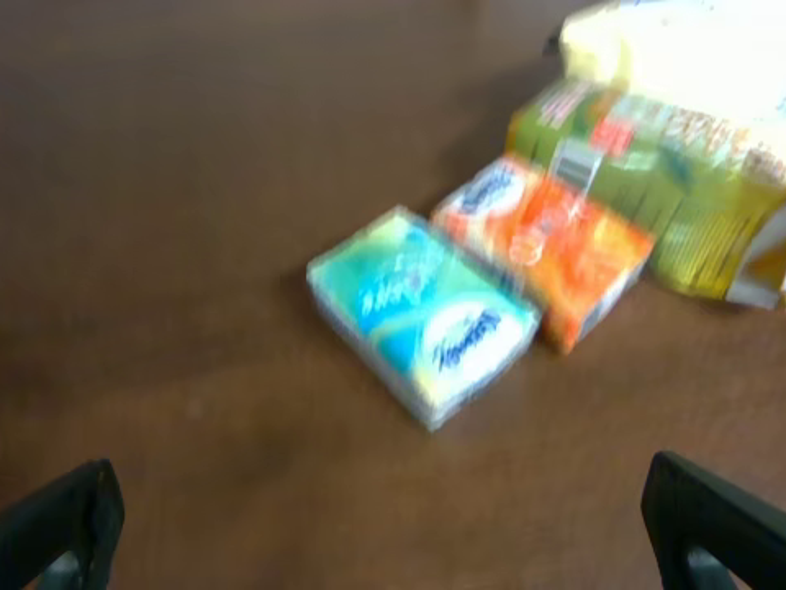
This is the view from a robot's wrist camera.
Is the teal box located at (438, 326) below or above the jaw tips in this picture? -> above
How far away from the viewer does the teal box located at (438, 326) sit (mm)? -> approximately 189 mm
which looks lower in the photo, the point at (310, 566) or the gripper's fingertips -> the point at (310, 566)
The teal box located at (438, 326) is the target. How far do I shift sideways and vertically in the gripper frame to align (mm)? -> right: 19 mm, down: 21 mm
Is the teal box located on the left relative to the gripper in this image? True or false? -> false
